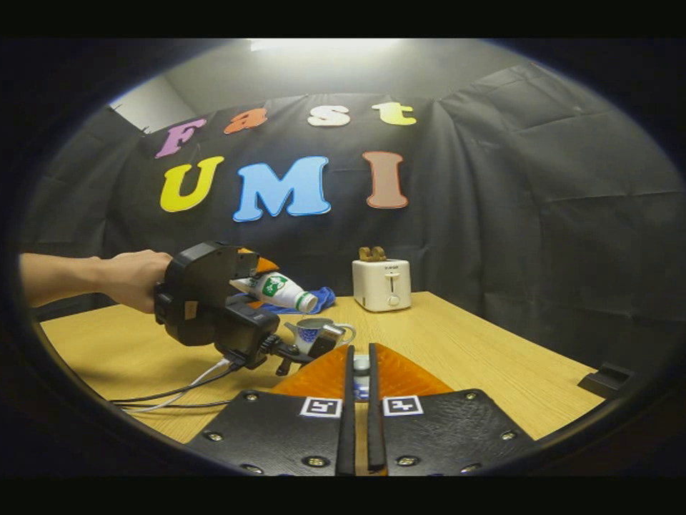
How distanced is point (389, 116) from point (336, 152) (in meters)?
0.356

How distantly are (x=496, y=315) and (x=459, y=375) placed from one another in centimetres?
55.7

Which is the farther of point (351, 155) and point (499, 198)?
point (351, 155)

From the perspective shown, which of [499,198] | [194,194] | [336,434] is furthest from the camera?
[194,194]

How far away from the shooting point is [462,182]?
2.213ft

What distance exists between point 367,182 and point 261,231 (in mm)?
438

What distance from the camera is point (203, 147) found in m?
0.737

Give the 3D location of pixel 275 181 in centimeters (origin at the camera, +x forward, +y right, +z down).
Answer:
(75.2, -25.7, -33.5)

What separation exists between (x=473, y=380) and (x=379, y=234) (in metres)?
0.636

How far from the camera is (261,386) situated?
0.219 metres

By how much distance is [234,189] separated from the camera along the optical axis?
749 millimetres

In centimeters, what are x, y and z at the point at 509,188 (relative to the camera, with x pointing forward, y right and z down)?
(60.4, 65.4, -33.4)

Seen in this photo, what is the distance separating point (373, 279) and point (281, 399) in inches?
19.58

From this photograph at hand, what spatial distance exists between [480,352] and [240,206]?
0.890m

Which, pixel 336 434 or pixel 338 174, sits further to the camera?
pixel 338 174

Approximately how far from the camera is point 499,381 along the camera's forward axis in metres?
0.169

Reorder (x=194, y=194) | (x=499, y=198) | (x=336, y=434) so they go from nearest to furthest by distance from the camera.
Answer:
1. (x=336, y=434)
2. (x=499, y=198)
3. (x=194, y=194)

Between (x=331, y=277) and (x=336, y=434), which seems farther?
(x=331, y=277)

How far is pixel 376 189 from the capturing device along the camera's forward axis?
760 mm

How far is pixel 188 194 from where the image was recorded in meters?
0.742

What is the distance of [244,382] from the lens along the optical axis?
0.736 feet

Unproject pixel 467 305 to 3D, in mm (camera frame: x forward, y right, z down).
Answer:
(675, 456, 187)

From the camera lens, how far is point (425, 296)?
2.269ft
